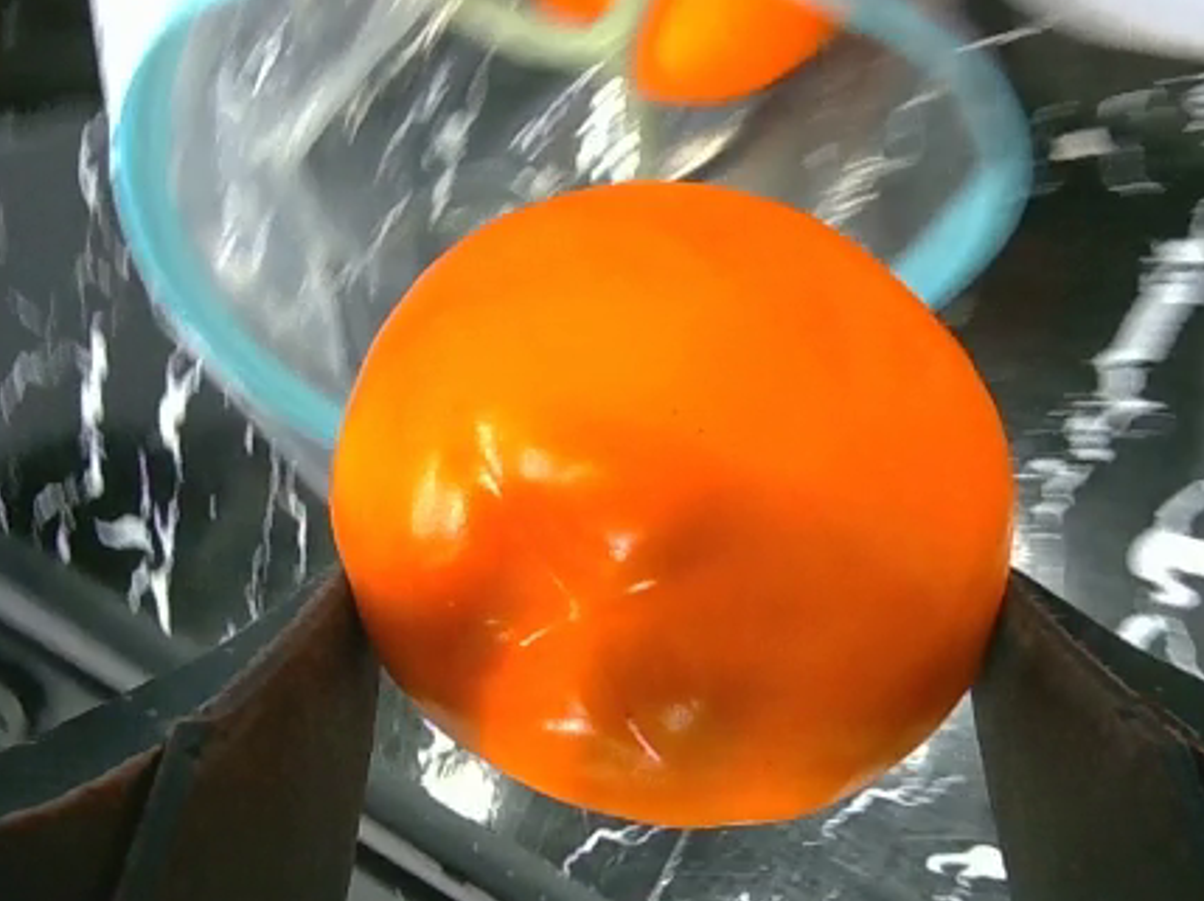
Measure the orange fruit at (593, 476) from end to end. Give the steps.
True span ≈ 7.8 cm
Endpoints: (351, 396), (998, 611)
Span in the image = √((998 − 351)² + (611 − 396)²) = 682 px
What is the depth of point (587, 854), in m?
0.34
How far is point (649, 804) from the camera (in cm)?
12.0
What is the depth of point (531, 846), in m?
0.35
